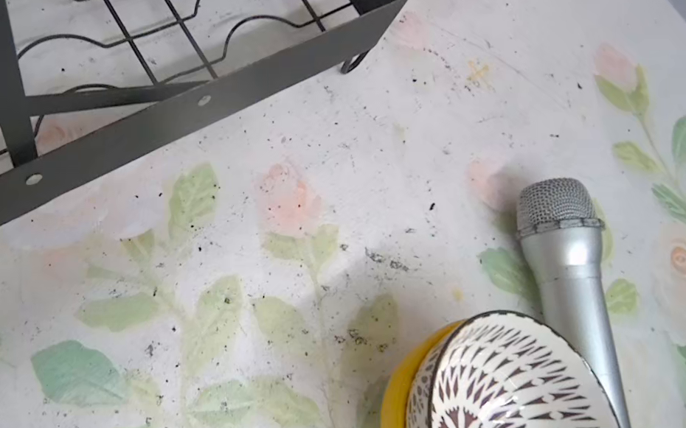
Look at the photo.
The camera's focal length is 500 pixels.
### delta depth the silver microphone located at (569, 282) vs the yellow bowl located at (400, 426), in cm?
10.4 centimetres behind.

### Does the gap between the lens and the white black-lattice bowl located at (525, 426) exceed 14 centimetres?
yes

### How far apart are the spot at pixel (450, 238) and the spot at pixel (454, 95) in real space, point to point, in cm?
Straight line: 11.1 centimetres.

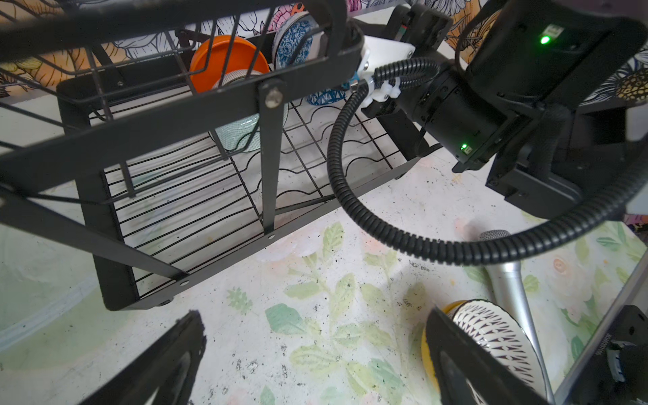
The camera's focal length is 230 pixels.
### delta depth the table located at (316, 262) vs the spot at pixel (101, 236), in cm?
20.0 centimetres behind.

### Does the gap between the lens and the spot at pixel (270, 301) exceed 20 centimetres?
yes

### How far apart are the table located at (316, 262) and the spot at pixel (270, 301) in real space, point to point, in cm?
Straight line: 7.4 centimetres.

